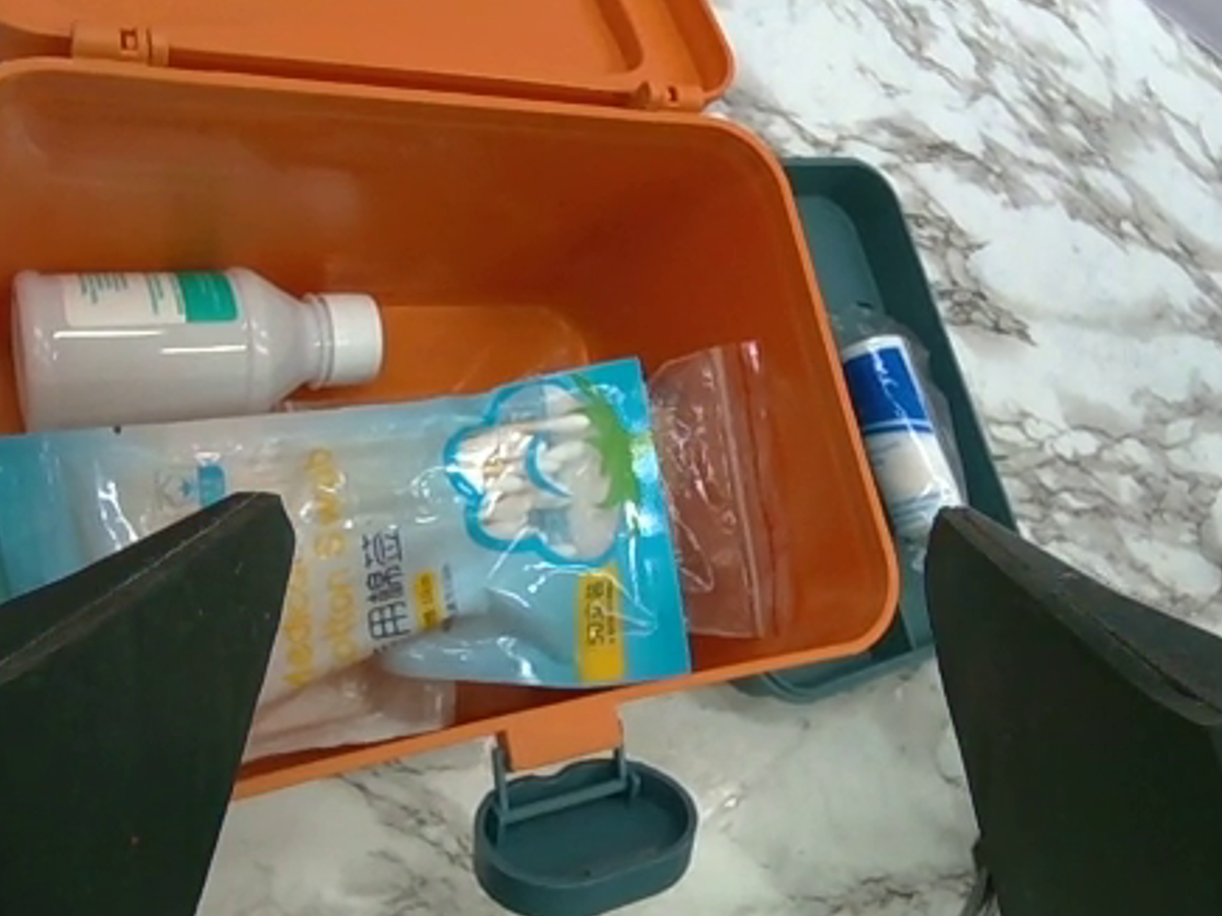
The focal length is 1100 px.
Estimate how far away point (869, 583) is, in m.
0.30
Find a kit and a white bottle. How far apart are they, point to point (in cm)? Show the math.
Kit: at (813, 411), depth: about 32.0 cm
White bottle: at (158, 344), depth: about 29.9 cm
Difference across the image: about 18.2 cm
Depth difference = 32.0 - 29.9 = 2.1 cm
Straight-line distance = sqrt(difference across the image^2 + depth difference^2) = sqrt(18.2^2 + 2.1^2) = 18.3 cm
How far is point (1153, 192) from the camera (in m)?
0.67
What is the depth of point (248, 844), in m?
0.31
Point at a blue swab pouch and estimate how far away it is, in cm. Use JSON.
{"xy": [439, 552], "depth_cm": 30.3}
